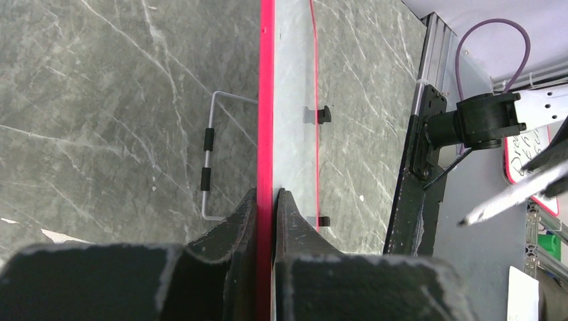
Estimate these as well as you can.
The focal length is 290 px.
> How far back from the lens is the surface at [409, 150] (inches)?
21.1
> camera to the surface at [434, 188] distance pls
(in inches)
21.9
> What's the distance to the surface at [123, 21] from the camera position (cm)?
31.2
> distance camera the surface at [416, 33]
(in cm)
60.4
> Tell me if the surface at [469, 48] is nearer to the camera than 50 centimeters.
no
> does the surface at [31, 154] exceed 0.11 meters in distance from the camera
yes
